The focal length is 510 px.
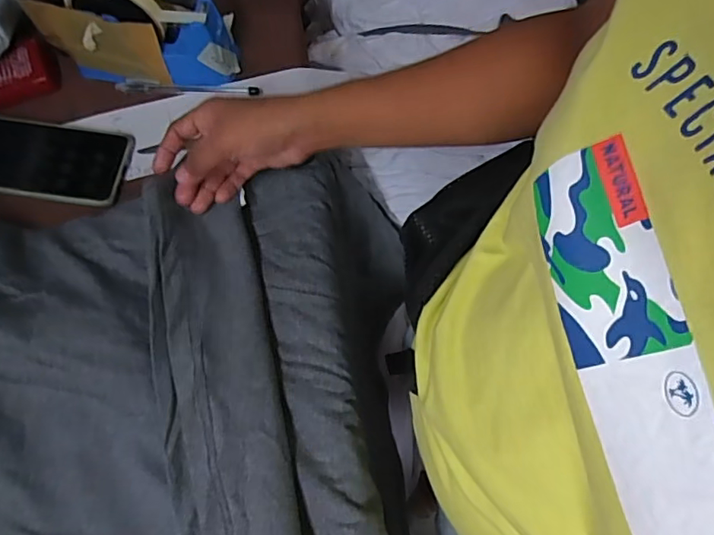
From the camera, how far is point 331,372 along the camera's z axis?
1.408ft

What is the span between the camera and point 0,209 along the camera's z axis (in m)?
0.485

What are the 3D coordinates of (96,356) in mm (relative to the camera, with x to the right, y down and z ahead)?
(-203, 70, 397)

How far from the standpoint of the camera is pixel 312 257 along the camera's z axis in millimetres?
460

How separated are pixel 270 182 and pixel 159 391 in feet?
0.681

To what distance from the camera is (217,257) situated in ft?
1.435

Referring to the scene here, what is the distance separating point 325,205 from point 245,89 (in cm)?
15.3

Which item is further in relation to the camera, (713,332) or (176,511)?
(176,511)

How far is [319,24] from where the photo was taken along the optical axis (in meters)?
0.764

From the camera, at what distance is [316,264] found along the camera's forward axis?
1.504 ft

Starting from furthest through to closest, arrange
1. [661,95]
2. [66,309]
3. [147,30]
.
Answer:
[147,30] > [66,309] > [661,95]

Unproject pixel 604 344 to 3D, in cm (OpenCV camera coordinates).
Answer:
(8.7, 2.7, 17.9)

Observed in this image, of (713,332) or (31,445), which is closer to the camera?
(713,332)

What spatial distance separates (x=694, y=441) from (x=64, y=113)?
0.576 m

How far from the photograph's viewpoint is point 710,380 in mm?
152

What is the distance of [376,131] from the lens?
39.3 cm

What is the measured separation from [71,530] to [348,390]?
226mm

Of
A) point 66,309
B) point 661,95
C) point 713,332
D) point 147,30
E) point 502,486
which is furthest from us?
point 147,30

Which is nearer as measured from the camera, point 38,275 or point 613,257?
point 613,257

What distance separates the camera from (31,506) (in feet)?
1.206

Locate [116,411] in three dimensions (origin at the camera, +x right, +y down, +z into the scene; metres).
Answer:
(-0.187, 0.112, 0.396)

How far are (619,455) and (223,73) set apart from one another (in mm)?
490

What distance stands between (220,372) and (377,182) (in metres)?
0.357
